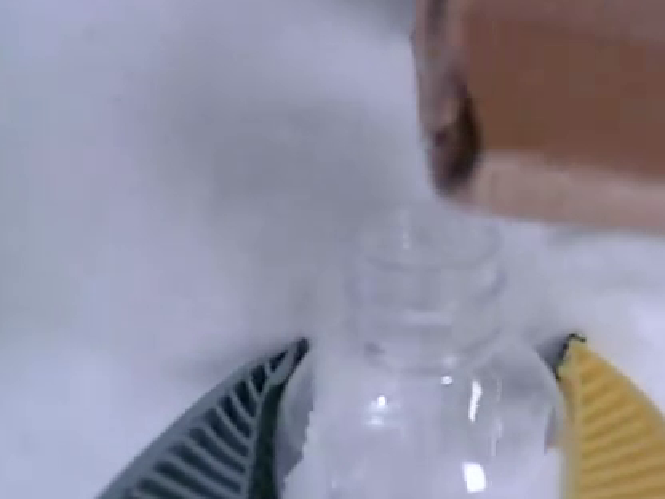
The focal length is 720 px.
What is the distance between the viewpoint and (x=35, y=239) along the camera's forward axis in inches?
4.58

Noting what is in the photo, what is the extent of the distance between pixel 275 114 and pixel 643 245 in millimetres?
59

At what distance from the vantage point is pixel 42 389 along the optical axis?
0.423 feet

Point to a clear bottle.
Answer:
(424, 459)

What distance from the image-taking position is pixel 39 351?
0.125m

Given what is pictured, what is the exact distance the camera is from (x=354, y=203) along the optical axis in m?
0.109

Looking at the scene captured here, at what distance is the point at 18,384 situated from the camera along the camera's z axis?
0.423 feet

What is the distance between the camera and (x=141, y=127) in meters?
0.107

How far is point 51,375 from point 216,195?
4.5 centimetres

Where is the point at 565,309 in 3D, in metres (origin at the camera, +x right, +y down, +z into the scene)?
(0.038, 0.010, 0.114)

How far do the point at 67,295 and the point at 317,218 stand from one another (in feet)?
0.141

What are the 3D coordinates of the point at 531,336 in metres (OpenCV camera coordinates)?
(0.033, 0.014, 0.116)

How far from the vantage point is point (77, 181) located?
0.112 m

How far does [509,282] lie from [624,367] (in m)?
0.026

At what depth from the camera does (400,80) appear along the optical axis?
3.97 inches

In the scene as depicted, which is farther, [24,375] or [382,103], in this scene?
[24,375]

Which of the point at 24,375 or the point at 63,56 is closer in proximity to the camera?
the point at 63,56
